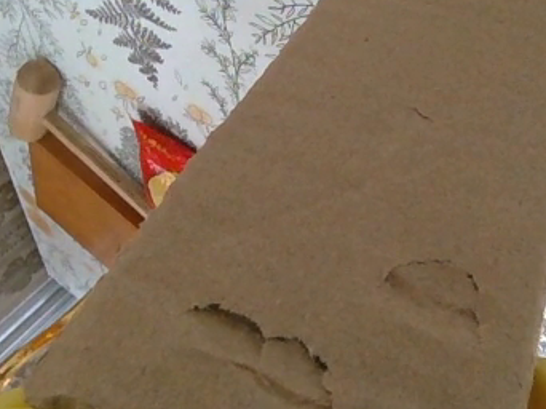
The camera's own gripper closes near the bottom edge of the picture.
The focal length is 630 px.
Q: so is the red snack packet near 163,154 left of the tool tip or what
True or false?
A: True
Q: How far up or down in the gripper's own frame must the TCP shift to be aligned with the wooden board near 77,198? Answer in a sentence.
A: In the end effector's frame, the vertical correction needed to align with the wooden board near 77,198 is 15.4 centimetres down.
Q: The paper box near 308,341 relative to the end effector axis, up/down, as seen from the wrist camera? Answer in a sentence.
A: The up/down move of the end effector in its own frame that lines it up with the paper box is 2.1 centimetres up.
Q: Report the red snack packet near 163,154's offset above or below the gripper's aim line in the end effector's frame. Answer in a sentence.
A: The up/down move of the end effector in its own frame that lines it up with the red snack packet near 163,154 is 7.6 centimetres down.
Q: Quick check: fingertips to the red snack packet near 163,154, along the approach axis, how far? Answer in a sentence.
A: In the gripper's forward direction, the gap from the tips to the red snack packet near 163,154 measures 25.2 centimetres.
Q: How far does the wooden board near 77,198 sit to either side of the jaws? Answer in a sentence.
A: Centering the tool tip on the wooden board calls for a sideways translation of 17.4 centimetres left.
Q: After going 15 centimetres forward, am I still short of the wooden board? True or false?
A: True
